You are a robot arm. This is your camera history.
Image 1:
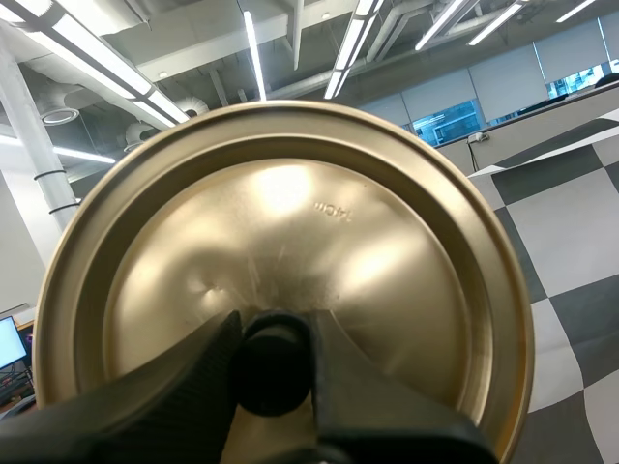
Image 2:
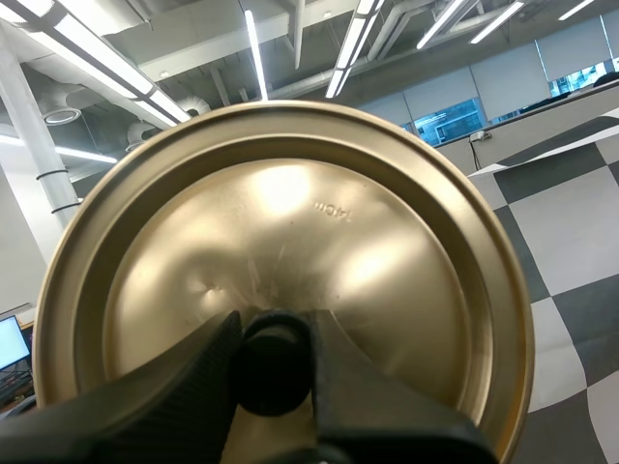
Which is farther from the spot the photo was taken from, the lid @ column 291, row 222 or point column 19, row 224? Point column 19, row 224 is more distant.
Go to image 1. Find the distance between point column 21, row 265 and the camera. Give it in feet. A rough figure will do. Maybe 12ft.
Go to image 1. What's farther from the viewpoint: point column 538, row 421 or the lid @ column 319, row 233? Probably point column 538, row 421.
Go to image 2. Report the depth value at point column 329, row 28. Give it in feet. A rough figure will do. Its depth is about 15ft.
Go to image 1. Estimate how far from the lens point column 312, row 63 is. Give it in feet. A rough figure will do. About 16ft.
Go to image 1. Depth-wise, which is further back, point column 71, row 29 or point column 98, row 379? Point column 71, row 29 is farther.
